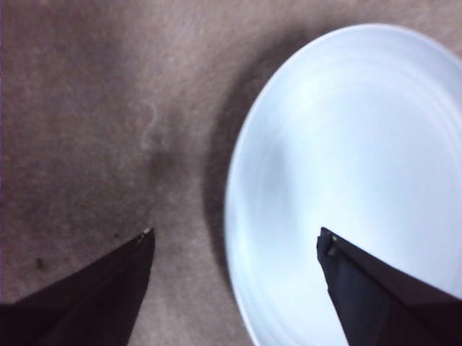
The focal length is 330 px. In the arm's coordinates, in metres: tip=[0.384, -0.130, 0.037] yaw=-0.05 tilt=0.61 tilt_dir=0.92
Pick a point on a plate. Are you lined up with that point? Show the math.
Plate: at (349, 148)
Going straight down, the gripper lands at: (222, 237)
Gap right in the image ≈ 0.077 m
Gap up in the image ≈ 0.048 m
Image right, in the arm's axes = (cos(yaw), sin(yaw)) = (cos(-0.05), sin(-0.05)) = (0.999, -0.050)
Image up, in the arm's axes = (-sin(yaw), cos(yaw)) = (0.050, 0.999)
Move = gap right × image right + gap up × image up = 0.077 × (0.999, -0.050) + 0.048 × (0.050, 0.999) = (0.079, 0.044) m
New position = tip + move = (0.384, -0.130) + (0.079, 0.044) = (0.463, -0.086) m
Distance to move = √(0.079² + 0.044²) = 0.090 m
Lined up (within 0.02 m)? 0.090 ≥ 0.02, so no
